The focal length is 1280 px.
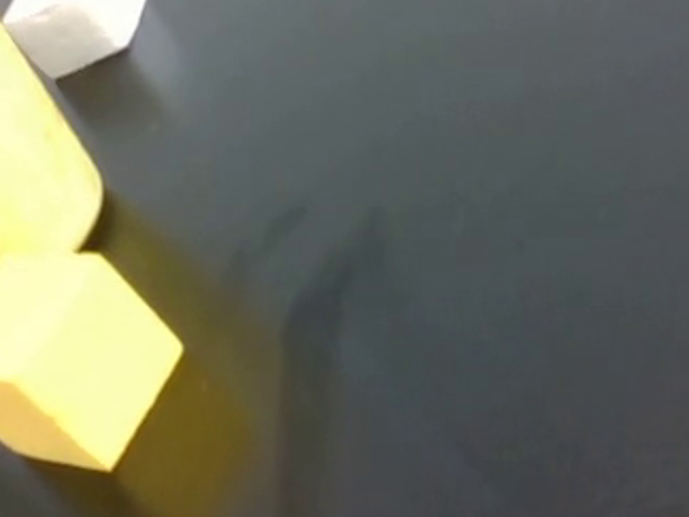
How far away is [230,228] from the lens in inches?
12.32

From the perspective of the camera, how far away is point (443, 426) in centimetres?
23.8

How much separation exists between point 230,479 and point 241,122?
0.118m

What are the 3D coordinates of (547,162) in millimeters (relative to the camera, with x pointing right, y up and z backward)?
(43, 20, -272)

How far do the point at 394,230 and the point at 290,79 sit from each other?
80 mm

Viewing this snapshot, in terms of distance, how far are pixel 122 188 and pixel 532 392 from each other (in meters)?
0.157

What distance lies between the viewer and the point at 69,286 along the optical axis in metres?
0.270

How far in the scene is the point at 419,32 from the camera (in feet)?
1.081

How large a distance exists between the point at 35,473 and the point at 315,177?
0.308 feet

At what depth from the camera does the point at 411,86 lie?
0.316 meters

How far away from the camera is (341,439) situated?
0.249 metres

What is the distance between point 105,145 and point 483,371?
6.63 inches

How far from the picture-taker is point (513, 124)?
0.287 metres

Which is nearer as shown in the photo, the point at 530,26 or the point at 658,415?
the point at 658,415

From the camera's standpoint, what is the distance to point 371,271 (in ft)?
0.908

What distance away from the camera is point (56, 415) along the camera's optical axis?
0.865 ft

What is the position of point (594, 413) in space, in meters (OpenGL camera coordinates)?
(0.043, -0.026, -0.224)

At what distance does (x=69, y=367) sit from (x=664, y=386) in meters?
0.119

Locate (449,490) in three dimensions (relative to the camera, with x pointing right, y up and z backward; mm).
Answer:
(18, -40, -228)
